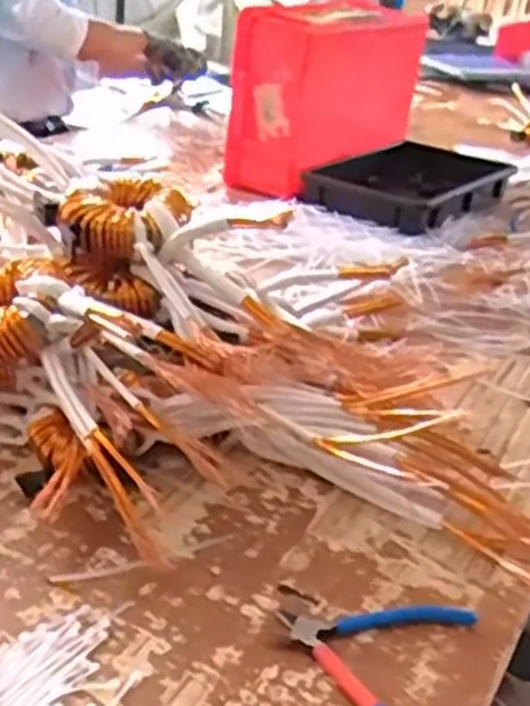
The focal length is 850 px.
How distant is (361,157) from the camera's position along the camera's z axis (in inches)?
62.45

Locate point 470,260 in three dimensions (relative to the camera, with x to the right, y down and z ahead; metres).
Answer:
(0.312, -0.139, 1.319)

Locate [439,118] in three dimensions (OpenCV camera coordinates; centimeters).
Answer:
(44.4, -59.4, 223.6)

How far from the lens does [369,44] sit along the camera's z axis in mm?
1541

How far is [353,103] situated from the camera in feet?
5.097

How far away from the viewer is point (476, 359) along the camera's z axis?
1019 millimetres

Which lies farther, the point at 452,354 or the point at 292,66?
the point at 292,66

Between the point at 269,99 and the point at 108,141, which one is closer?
the point at 269,99

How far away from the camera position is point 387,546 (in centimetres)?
70.4

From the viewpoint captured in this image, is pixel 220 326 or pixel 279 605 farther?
pixel 220 326

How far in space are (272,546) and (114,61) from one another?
4.787ft

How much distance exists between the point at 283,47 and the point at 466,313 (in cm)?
57.2

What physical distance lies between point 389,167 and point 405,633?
3.843 feet

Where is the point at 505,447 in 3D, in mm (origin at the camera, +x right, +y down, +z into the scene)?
(241, 95, 859)

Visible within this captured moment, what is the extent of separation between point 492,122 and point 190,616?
6.102 feet

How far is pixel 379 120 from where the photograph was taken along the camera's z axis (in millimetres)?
1617

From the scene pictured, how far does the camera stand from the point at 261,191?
4.976ft

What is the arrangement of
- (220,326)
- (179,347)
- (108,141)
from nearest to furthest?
(179,347), (220,326), (108,141)

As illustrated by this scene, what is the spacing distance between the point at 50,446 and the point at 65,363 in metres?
0.075

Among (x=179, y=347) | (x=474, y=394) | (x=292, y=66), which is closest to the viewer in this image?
(x=179, y=347)

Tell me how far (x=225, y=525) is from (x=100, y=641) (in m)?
0.163

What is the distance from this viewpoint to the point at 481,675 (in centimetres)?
58.2

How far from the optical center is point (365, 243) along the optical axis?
133.4cm
